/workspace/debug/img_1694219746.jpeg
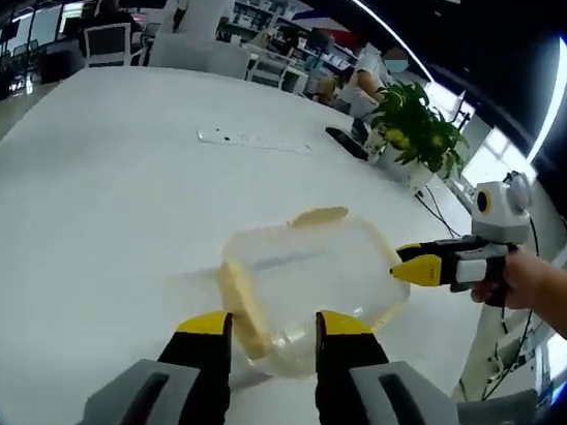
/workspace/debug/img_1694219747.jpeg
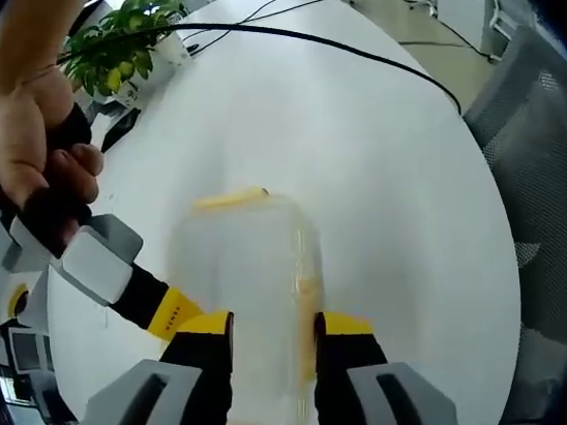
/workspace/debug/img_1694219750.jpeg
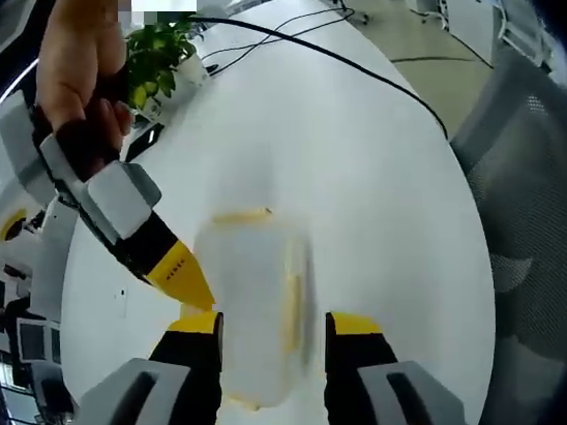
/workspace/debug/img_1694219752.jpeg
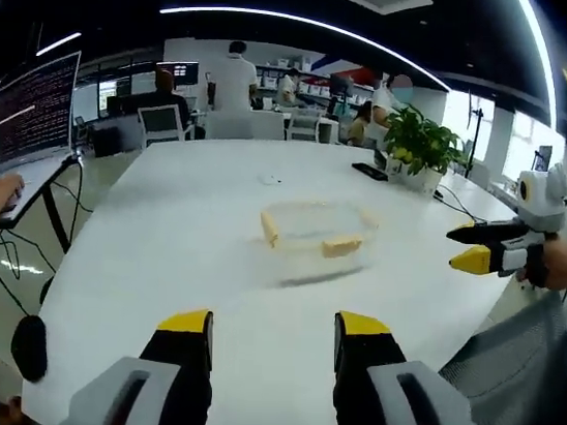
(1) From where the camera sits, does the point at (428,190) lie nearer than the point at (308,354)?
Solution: no
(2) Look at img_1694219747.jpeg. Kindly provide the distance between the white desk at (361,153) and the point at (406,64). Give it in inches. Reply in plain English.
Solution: It's about 7.7in.
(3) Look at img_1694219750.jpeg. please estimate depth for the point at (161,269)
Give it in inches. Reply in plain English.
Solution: 3.5in or so.
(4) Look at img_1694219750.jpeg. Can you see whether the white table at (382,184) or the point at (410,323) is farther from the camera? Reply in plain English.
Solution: The white table at (382,184) is the farther one.
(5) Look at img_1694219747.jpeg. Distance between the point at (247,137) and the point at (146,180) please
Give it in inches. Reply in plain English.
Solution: ~7.8in
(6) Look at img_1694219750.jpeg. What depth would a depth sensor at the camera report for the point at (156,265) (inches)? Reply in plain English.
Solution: Its depth is about 3.5in.
